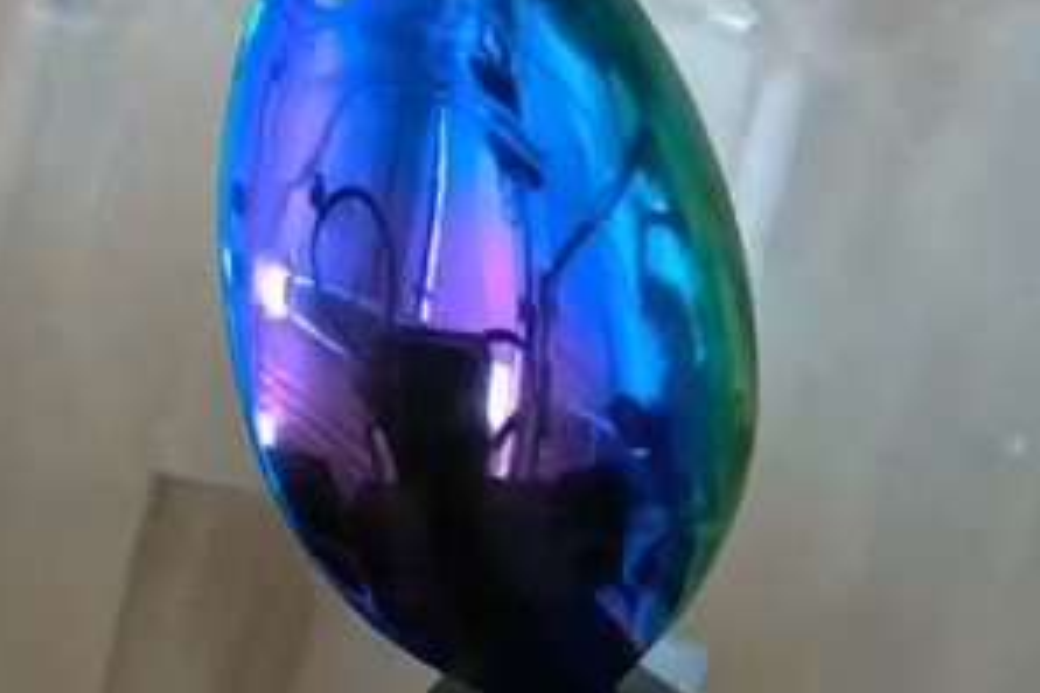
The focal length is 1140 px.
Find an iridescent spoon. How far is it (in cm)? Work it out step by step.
Position in the image: (484, 260)
Opposite edges: (299, 533), (752, 398)
Size in the image = sqrt((752 - 299)^2 + (533 - 398)^2) = 473 px
Real size: about 3.7 cm
Distance = focal length * real size / size in the image = 1140 * 3.7 / 473 = 8.9 cm
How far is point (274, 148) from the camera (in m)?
0.086
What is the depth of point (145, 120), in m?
0.128
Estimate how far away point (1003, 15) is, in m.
0.136
